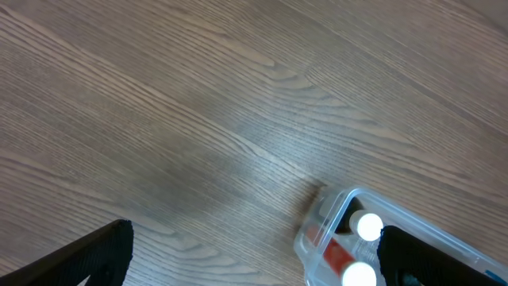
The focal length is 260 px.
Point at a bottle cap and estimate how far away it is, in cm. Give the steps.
Location: (369, 226)
Opposite edges: (361, 237), (370, 212)
Size in the image = √((370 − 361)² + (237 − 212)²) = 27 px
Actual size ≈ 2.9 cm
Depth = focal length × actual size / size in the image = 260 × 2.9 / 27 = 27.9 cm
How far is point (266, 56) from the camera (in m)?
0.384
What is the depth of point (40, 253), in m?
0.336
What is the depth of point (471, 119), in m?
0.428
